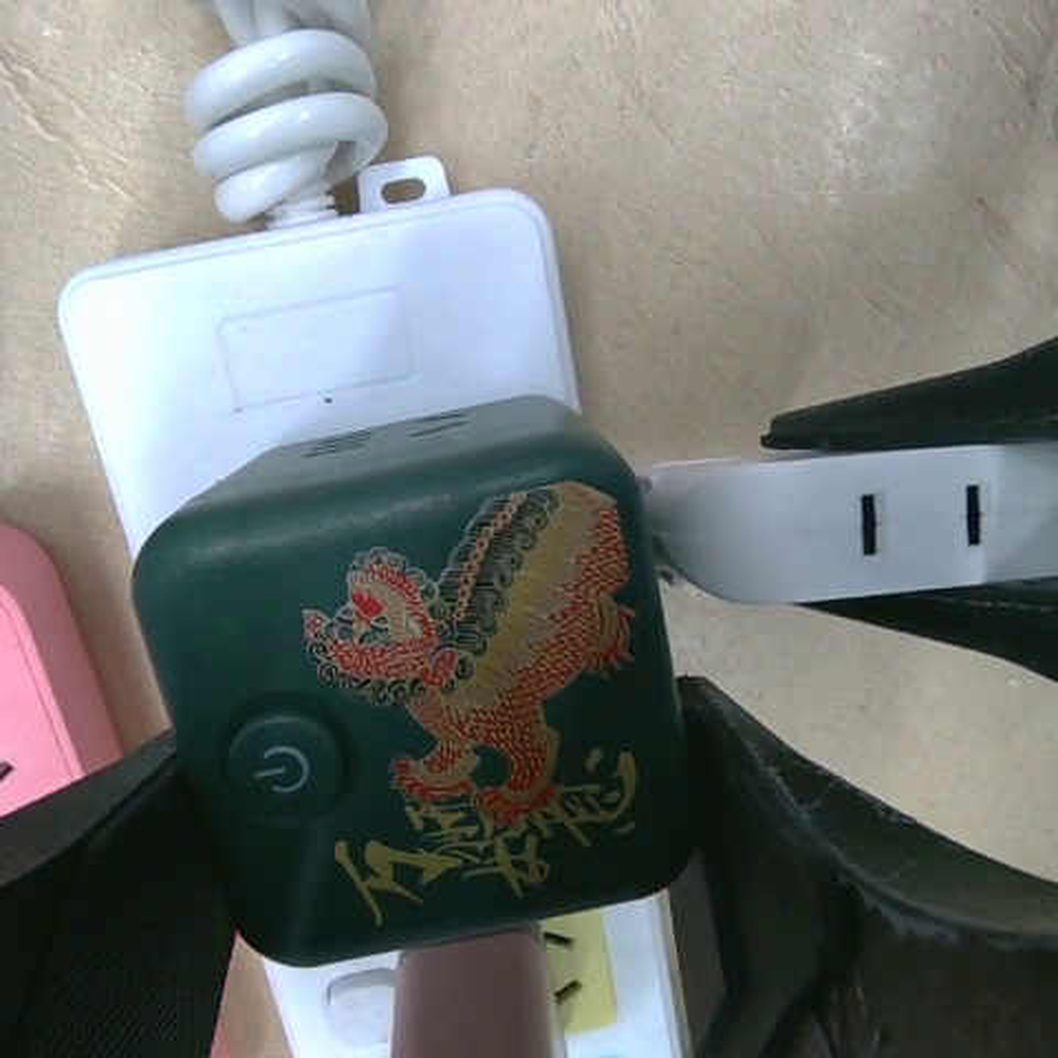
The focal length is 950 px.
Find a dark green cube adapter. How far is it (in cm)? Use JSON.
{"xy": [397, 596], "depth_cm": 9.9}
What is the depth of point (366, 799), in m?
0.10
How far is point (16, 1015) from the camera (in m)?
0.07
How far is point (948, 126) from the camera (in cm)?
18.2
